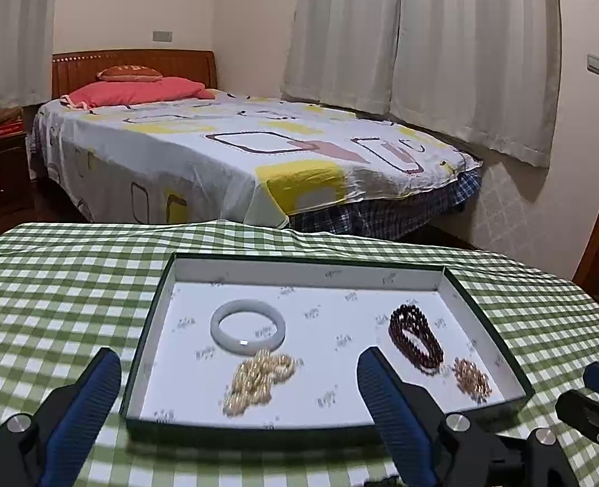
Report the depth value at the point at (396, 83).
169 cm.
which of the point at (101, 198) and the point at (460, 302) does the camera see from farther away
The point at (101, 198).
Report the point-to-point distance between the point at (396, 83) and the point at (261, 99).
94 cm.
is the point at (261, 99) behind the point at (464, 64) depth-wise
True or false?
True.
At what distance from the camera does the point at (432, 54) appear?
147 cm.
